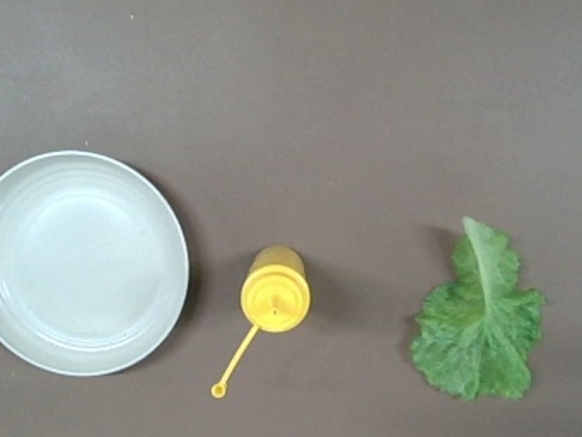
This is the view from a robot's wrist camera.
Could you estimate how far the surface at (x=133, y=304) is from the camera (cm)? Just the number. 59.8
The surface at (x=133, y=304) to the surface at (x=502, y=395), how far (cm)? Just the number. 34.7
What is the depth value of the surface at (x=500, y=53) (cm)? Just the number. 57.5
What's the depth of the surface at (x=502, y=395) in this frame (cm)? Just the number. 59.0
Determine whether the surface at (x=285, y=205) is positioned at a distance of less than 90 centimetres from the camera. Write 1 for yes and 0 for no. 1
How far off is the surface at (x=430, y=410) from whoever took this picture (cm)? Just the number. 59.7
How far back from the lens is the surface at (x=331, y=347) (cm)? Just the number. 59.8
